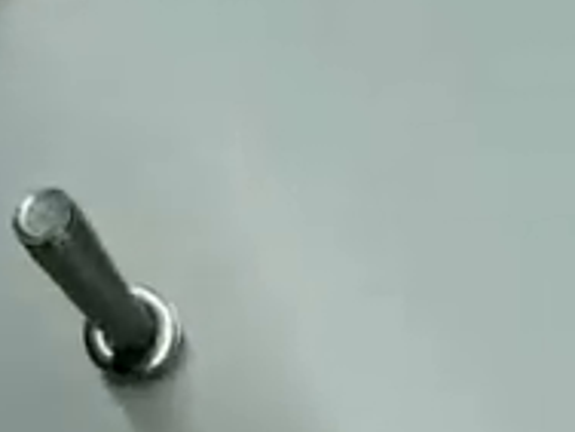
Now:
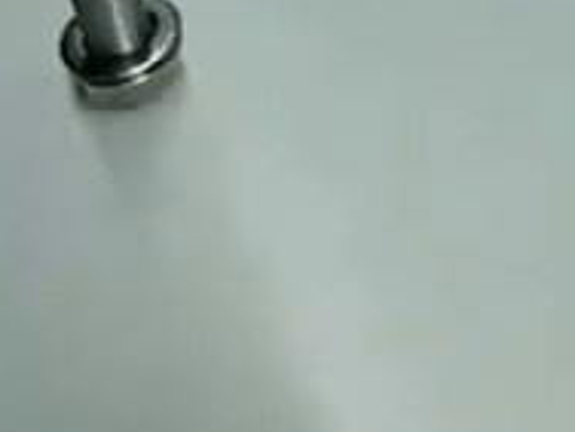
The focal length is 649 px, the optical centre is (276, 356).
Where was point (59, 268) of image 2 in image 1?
out of view
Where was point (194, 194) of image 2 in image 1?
[25, 59]
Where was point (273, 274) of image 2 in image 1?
[94, 106]
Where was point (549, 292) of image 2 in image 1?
[375, 83]
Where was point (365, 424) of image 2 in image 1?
[184, 219]
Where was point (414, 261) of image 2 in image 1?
[230, 74]
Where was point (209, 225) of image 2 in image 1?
[37, 79]
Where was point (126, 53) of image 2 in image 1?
out of view
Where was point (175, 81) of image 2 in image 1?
out of view
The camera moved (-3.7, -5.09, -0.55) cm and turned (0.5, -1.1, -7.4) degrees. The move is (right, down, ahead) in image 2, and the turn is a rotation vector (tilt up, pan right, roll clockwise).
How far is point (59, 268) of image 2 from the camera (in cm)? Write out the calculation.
In image 1: out of view, so can't triangulate
Depth ≈ 17.1 cm
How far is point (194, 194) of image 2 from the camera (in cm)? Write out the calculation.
In image 1: (25, 59)
Lens distortion: too large to triangulate
Depth ≈ 17.7 cm
